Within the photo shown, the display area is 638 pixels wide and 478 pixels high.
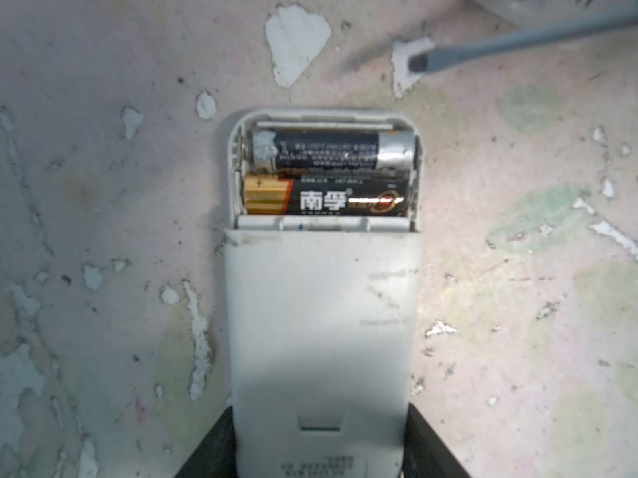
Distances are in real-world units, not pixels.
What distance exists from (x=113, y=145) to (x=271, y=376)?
82mm

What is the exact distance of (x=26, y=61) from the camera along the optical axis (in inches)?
3.25

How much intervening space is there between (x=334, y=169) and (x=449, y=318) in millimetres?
63

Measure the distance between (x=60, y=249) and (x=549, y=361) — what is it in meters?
0.172

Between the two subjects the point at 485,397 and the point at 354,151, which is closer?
the point at 354,151

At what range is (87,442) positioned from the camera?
93 millimetres

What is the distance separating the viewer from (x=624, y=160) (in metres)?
0.089

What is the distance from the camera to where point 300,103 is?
0.085 m

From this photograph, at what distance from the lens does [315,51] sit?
84mm

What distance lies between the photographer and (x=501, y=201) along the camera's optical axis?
0.089 m

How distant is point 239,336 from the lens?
0.073 metres

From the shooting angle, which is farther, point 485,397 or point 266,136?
point 485,397

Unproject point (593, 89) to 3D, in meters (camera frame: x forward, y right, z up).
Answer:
(0.087, 0.084, 0.043)

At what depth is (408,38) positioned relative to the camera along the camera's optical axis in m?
0.085

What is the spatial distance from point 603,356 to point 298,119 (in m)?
0.132

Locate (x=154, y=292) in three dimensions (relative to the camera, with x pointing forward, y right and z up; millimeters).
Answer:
(89, -55, -17)
